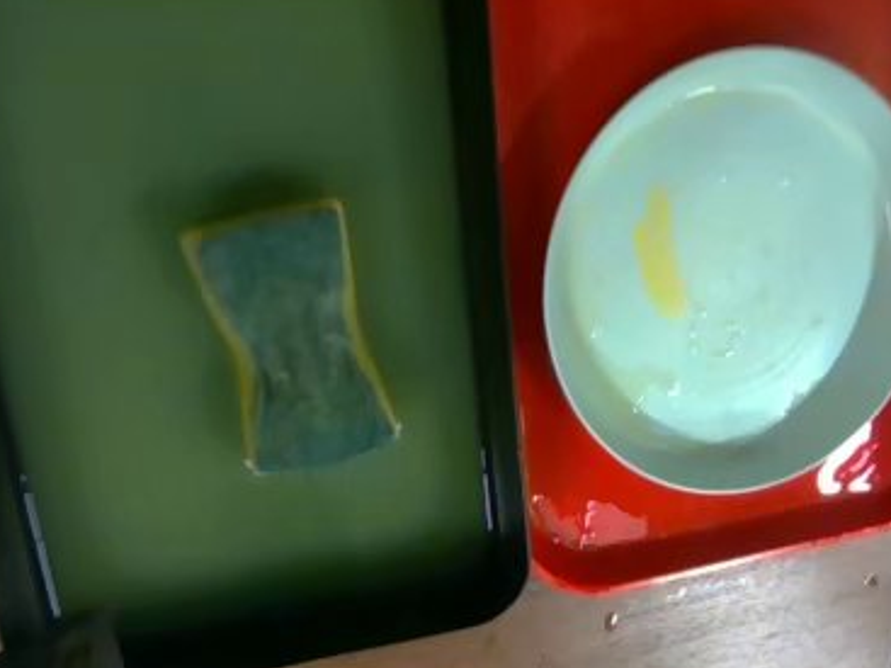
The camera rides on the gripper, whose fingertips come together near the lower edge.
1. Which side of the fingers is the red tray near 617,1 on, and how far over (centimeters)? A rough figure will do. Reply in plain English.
To line the gripper up with the red tray near 617,1, it needs to move 4 cm right.
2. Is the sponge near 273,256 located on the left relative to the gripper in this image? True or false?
true
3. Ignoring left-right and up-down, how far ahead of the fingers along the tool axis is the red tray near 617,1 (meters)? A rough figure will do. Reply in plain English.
In the gripper's forward direction, the gap from the tips to the red tray near 617,1 measures 0.27 m.
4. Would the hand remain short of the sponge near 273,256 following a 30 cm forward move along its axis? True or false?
false
